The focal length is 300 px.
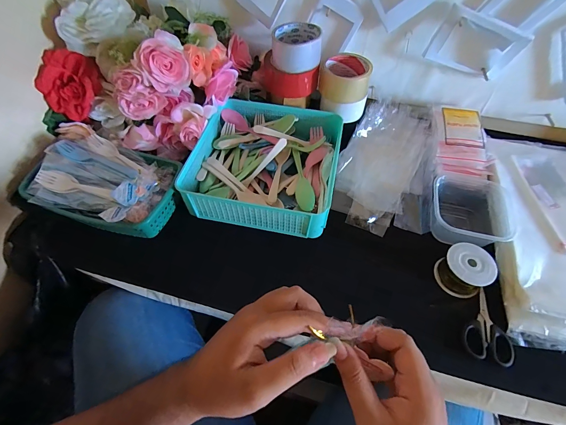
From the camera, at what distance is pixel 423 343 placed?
1.510 feet

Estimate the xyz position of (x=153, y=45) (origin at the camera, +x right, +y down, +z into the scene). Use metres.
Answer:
(-0.195, -0.253, 0.459)

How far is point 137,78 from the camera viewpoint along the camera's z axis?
474 mm

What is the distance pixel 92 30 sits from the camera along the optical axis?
19.50 inches

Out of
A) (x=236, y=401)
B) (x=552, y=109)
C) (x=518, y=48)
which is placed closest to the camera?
(x=236, y=401)

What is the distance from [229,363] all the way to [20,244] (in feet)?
1.588

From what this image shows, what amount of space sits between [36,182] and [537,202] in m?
0.828

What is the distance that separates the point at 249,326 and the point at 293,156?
38.6 centimetres

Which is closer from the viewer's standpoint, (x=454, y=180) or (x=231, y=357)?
(x=231, y=357)

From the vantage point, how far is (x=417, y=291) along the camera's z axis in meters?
0.490

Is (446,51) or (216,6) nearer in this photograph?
(446,51)

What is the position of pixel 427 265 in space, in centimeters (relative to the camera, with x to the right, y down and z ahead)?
(23.5, 8.6, 49.4)

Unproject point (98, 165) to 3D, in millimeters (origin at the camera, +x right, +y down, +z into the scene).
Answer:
(-296, -76, 489)

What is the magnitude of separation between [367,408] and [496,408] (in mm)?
329

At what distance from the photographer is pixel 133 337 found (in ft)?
1.570

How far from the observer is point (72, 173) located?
50.6 centimetres

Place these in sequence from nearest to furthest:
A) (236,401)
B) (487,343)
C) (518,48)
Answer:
(236,401), (487,343), (518,48)

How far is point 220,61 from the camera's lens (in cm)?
57.5

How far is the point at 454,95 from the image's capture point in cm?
62.5

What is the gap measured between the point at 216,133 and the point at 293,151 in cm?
15.9

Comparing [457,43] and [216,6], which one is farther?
[216,6]

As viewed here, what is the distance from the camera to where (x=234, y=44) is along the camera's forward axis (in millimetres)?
591

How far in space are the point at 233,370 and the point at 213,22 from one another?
599 mm
